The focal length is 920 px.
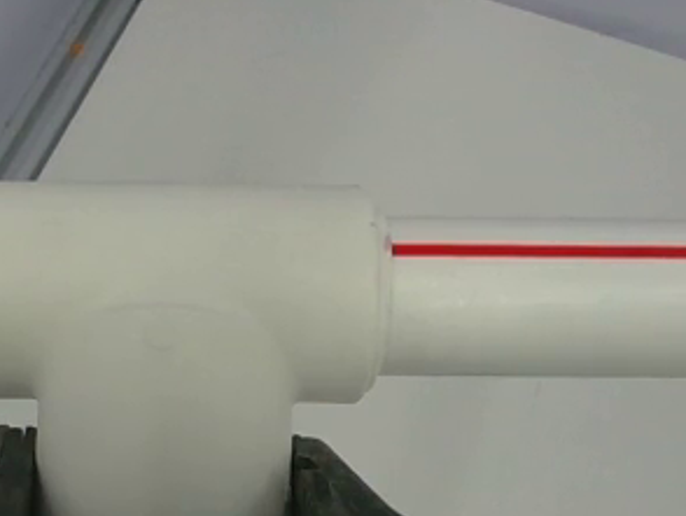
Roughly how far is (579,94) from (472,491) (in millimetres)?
309

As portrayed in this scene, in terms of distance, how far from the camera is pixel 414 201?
0.623 meters

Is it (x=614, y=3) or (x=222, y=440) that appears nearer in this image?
(x=222, y=440)

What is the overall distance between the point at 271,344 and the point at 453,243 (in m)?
0.028

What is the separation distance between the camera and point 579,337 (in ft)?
0.415

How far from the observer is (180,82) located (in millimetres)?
644

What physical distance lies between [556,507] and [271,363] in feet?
1.480

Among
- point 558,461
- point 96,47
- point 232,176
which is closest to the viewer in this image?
point 558,461

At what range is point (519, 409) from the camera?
1.832ft

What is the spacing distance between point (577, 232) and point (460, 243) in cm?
1.6

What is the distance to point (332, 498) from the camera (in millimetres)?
112

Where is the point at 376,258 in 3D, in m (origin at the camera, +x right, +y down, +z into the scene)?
(0.004, 0.000, 0.119)

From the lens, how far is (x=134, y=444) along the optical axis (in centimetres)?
11.1

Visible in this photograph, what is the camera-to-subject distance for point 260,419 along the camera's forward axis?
0.116 meters

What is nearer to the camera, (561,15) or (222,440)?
(222,440)

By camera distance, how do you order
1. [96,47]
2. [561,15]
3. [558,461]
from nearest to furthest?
[558,461] → [96,47] → [561,15]

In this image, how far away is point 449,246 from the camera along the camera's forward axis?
12.5 centimetres

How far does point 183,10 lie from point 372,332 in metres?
0.602

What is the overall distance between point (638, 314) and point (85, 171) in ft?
1.695

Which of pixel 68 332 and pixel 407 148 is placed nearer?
pixel 68 332

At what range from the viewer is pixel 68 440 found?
0.367 ft

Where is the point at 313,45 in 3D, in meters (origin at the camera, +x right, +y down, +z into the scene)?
(-0.023, -0.151, 0.679)

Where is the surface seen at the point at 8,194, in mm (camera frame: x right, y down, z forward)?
(-44, -9, 117)
